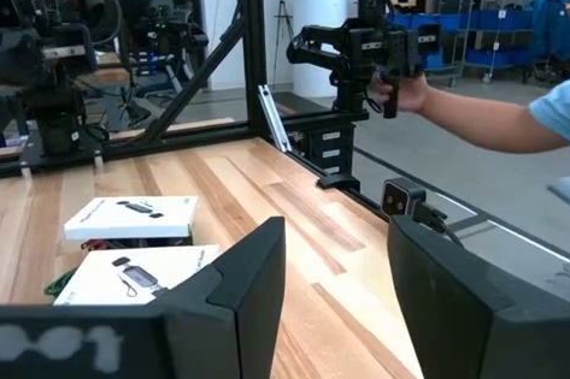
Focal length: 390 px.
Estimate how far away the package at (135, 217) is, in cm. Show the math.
Real size ≈ 11.8 cm
Edges: (70, 219), (193, 216)
Size in pixels = √((193 - 70)² + (219 - 216)²) = 123 px
Distance = focal length × real size / size in pixels = 390 × 11.8 / 123 = 37.4 cm
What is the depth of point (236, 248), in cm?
8.3
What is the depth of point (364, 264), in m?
0.400
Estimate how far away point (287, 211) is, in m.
0.505
